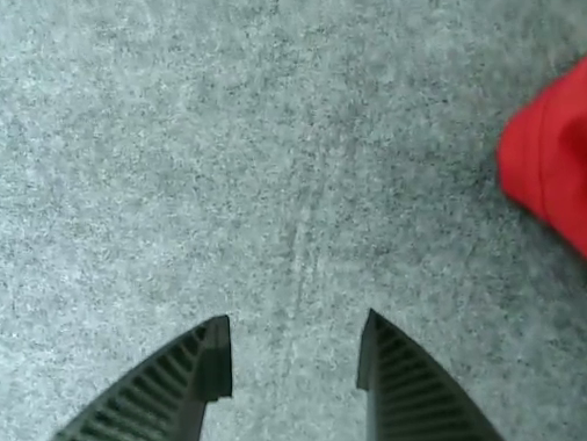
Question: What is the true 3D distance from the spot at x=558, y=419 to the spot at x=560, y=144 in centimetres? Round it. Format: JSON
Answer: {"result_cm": 12}

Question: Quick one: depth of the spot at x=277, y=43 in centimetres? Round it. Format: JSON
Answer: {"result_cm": 25}

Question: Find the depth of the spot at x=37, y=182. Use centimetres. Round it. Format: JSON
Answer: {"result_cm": 26}

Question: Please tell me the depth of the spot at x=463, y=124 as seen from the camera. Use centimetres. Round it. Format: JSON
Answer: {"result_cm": 24}

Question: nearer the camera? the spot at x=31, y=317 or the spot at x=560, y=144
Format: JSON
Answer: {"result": "spot at x=560, y=144"}

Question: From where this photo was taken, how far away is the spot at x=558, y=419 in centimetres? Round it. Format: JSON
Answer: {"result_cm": 24}

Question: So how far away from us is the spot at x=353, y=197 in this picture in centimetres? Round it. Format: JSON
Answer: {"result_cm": 25}

